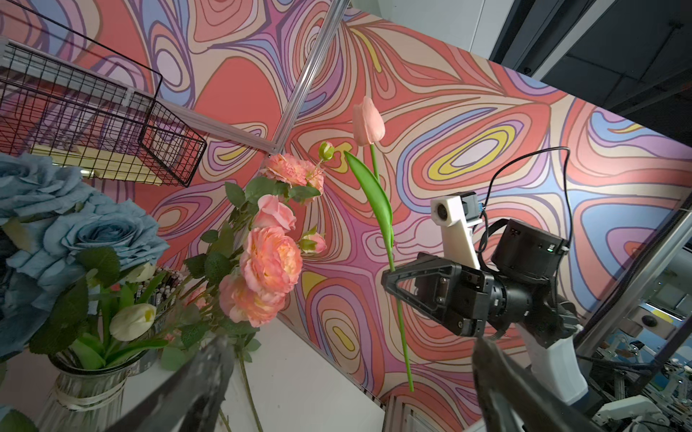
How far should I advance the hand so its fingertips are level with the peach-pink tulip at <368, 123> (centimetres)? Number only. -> 20.0
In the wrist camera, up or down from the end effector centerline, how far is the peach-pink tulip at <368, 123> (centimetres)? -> up by 5.2
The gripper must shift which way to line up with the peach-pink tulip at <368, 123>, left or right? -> right
